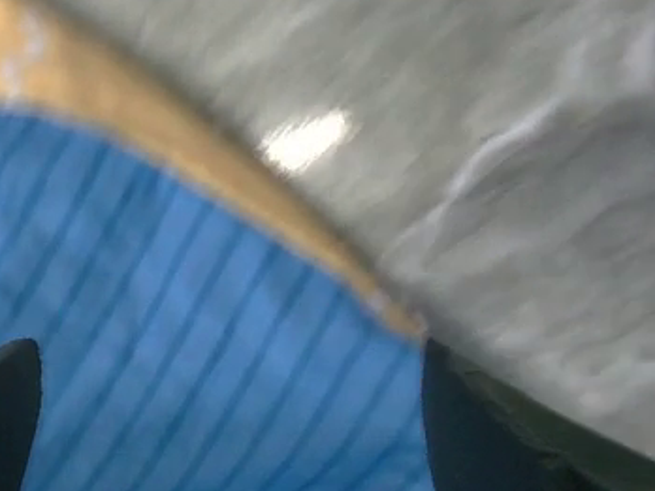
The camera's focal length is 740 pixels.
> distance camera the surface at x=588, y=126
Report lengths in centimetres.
19.8 cm.
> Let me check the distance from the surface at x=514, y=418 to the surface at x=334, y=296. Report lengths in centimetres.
10.1 cm.
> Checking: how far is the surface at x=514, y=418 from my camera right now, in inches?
4.1 in.
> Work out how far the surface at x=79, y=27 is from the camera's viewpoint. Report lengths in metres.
0.235 m.
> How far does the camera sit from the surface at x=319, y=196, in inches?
8.7 in.
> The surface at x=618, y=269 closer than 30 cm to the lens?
Yes.
